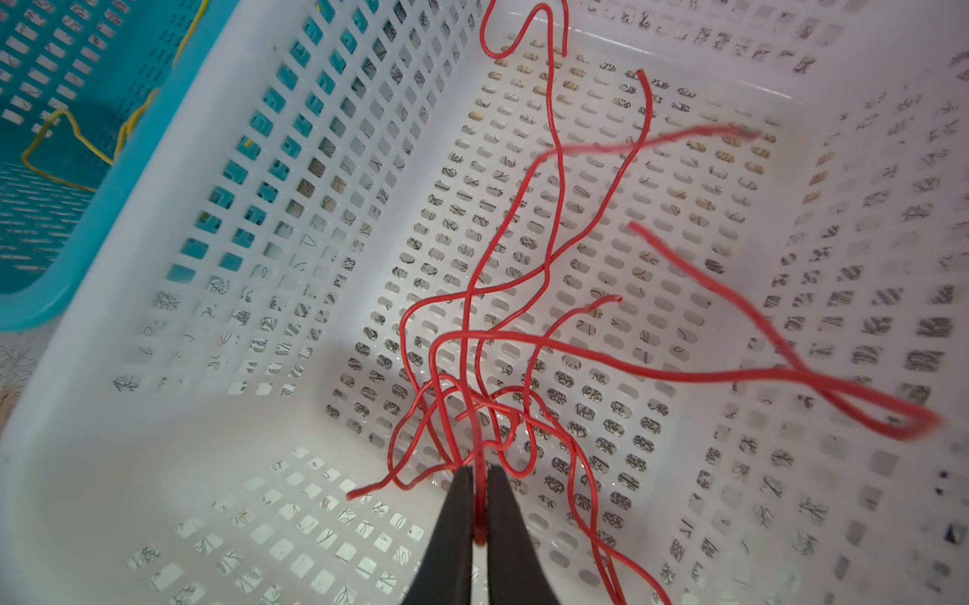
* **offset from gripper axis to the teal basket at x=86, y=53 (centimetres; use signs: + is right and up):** (-28.9, 12.4)
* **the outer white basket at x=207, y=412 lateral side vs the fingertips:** left
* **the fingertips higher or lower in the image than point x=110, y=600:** higher
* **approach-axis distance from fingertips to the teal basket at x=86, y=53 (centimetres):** 24.2
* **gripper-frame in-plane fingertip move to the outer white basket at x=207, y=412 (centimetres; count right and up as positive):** (-12.0, -2.6)
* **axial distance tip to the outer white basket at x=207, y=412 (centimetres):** 5.3
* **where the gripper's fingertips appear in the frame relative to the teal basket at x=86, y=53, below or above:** below
